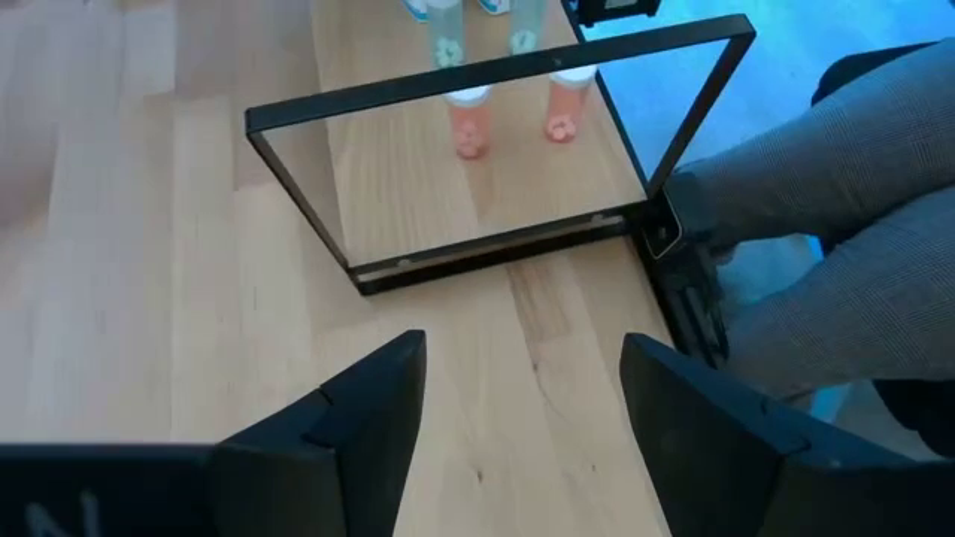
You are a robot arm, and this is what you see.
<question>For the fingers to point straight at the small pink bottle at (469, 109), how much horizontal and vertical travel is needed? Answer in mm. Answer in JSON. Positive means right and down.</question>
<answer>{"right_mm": -18, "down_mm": -49}</answer>
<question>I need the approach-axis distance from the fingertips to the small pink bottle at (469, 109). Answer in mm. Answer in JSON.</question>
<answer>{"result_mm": 201}</answer>
